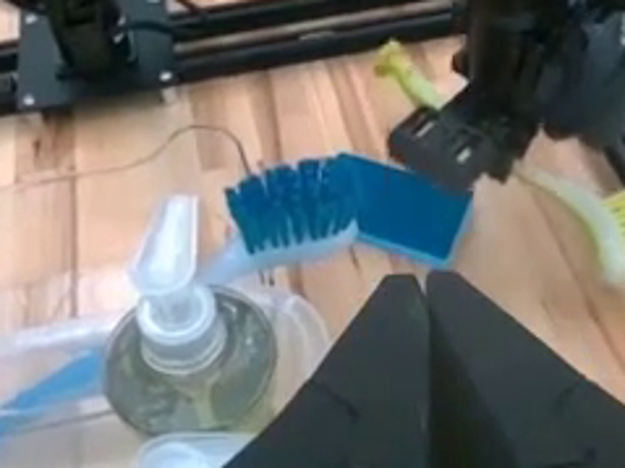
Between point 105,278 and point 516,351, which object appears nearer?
point 516,351

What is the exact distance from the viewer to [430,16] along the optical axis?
28.09 inches

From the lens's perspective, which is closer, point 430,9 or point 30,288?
point 30,288

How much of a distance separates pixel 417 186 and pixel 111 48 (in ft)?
0.887

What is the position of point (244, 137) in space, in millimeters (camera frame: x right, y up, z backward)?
(-52, 76, -655)

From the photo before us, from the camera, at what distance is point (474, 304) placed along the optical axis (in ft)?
0.309

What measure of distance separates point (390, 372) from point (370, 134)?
58.0 centimetres

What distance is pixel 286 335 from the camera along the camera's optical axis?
0.372m

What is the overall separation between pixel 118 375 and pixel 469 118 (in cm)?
26.5

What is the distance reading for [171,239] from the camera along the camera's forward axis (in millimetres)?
269

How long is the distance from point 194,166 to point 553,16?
0.300m

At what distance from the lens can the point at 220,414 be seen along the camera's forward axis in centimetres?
29.2

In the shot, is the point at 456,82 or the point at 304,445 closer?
the point at 304,445

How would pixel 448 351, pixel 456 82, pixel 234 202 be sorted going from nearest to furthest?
pixel 448 351, pixel 234 202, pixel 456 82

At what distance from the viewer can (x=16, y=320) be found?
0.561 m

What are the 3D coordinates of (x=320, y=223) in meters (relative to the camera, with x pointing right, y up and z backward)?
(0.004, 0.006, -0.415)

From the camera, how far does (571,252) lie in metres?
0.567

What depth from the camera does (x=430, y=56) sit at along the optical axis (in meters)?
0.701

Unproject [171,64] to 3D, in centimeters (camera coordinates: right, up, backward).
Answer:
(-11.4, 13.8, -68.2)

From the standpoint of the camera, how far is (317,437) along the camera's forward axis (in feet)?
0.215

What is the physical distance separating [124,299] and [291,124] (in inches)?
7.57

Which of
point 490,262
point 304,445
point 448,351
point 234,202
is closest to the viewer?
point 304,445
